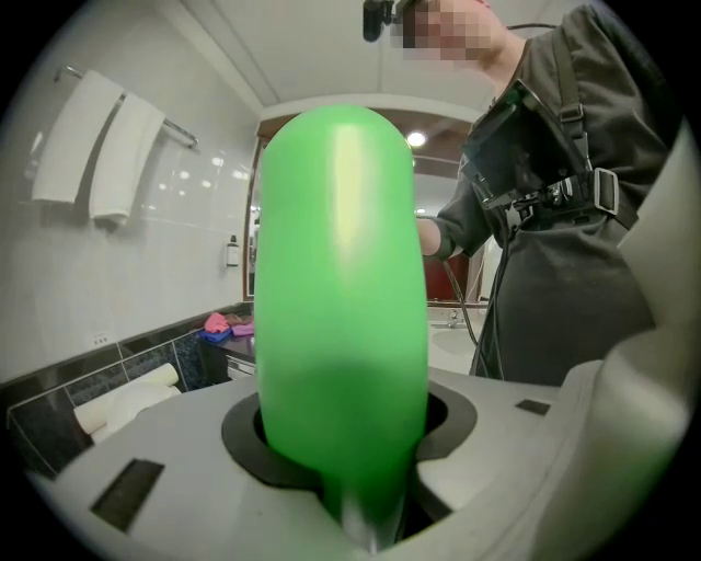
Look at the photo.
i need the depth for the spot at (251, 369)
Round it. roughly 0.55 m
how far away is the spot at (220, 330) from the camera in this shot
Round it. roughly 0.62 m
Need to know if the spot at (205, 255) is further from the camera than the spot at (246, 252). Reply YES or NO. NO
